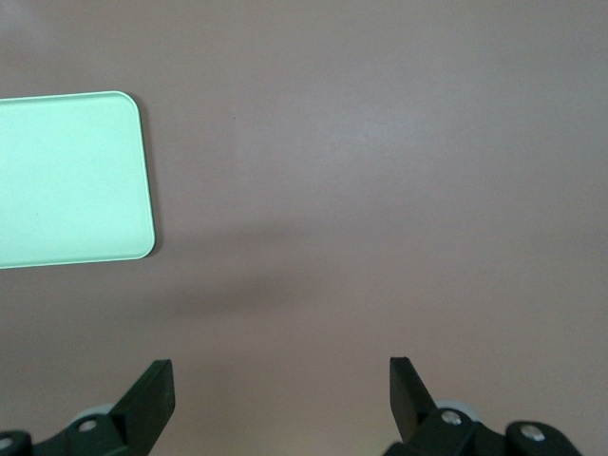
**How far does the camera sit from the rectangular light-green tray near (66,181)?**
It's 23.1 in away.

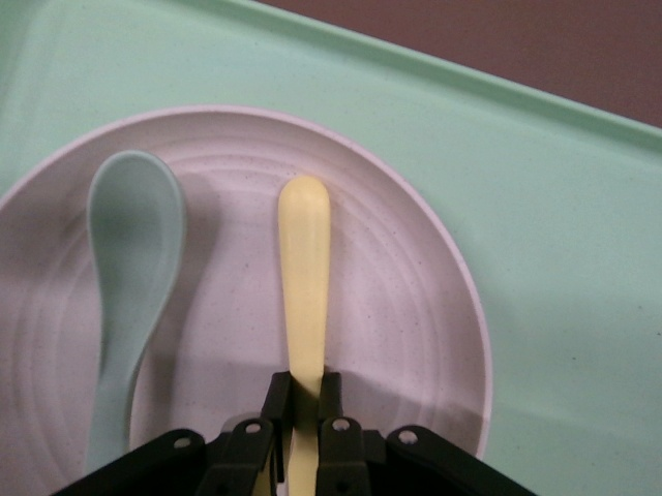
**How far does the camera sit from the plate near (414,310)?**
It's 6.4 in away.

